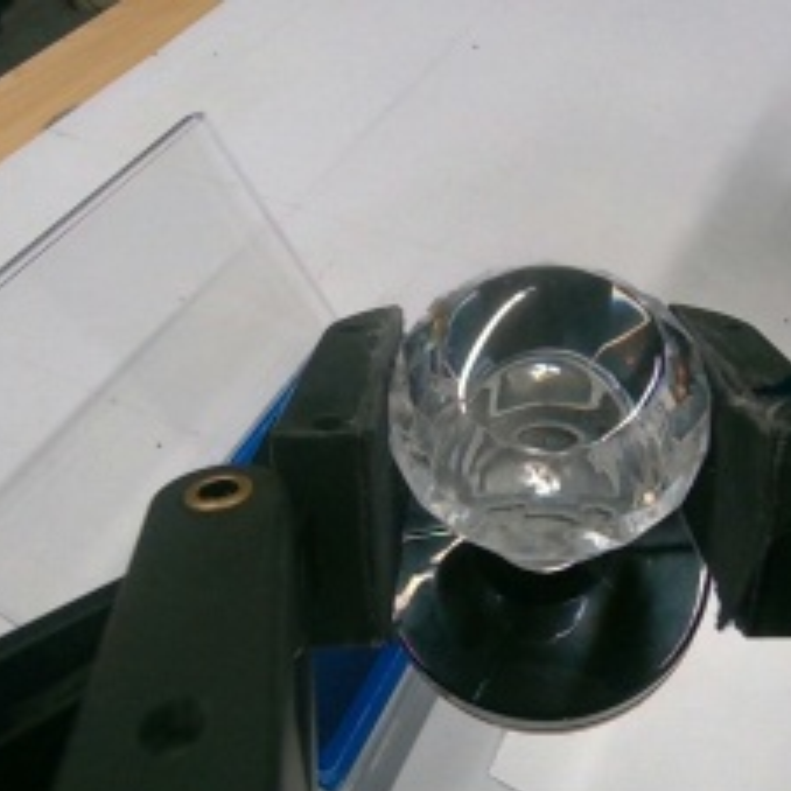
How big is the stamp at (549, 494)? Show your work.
Actual span ≈ 6.4 cm
Edge pixels: (549, 267), (549, 729)
Apparent span = 729 - 267 = 462 px
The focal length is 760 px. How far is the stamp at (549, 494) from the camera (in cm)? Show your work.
Depth = focal length · actual span / apparent span = 760 · 6.4 / 462 = 10.5 cm
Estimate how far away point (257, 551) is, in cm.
6.9
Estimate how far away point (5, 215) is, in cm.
34.0
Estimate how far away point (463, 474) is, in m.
0.094
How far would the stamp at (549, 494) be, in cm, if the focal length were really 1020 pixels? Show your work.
Depth = focal length · actual span / apparent span = 1020 · 6.4 / 462 = 14.1 cm
